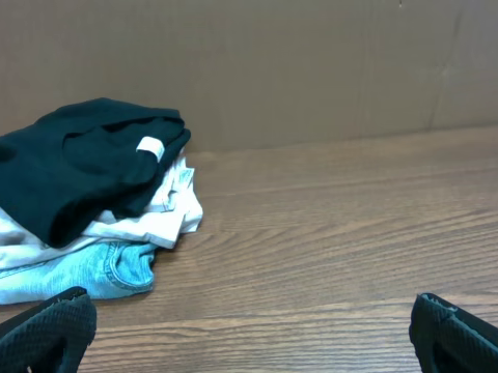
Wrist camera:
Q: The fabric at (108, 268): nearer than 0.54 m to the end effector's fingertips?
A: Yep.
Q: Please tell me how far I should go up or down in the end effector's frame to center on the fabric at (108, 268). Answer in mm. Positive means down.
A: 134
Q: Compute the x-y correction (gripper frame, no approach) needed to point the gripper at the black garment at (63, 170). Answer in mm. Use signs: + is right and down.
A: [-195, 64]
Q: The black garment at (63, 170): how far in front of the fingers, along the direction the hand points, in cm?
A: 24.6
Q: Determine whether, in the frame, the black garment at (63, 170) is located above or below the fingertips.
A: Above.
